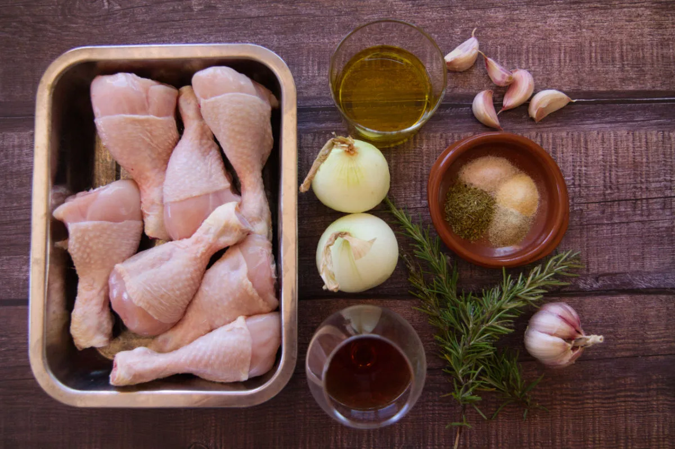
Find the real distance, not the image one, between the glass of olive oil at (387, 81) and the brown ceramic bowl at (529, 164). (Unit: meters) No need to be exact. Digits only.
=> 0.12
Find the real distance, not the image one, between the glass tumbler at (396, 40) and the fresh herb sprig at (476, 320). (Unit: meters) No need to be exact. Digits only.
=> 0.21
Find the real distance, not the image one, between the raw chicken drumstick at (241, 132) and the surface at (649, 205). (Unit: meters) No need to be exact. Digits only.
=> 0.32
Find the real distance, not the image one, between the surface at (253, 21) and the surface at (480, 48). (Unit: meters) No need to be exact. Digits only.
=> 0.18
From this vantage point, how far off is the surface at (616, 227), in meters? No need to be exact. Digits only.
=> 0.47
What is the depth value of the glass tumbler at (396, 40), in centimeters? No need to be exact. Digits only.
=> 44
